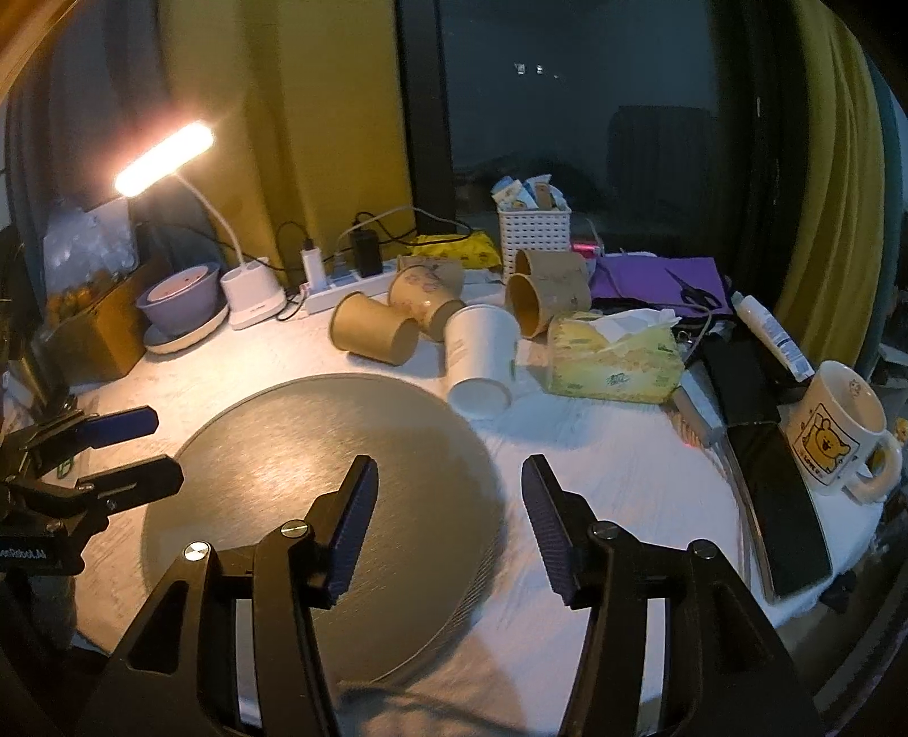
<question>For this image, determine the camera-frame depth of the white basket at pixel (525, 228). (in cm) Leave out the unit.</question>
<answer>44.2</answer>
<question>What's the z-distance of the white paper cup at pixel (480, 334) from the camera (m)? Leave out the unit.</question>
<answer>0.290</answer>
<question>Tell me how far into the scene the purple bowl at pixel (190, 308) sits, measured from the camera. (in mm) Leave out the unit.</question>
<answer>426</answer>
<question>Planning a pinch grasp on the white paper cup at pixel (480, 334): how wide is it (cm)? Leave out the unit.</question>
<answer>5.6</answer>
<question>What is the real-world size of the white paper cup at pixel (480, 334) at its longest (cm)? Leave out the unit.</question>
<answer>10.0</answer>
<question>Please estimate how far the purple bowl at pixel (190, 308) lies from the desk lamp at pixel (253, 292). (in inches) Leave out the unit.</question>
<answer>4.4</answer>
